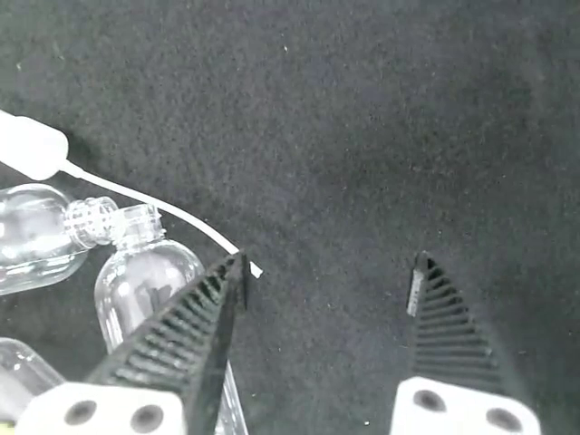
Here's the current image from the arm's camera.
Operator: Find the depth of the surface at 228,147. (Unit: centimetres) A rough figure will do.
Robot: 19 centimetres
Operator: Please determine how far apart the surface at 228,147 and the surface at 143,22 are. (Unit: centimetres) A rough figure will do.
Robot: 7 centimetres
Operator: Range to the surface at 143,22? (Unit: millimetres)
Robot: 193 millimetres
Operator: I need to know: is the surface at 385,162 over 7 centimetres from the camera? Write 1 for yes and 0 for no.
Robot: 1
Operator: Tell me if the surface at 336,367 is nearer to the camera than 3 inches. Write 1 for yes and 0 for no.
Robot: 0
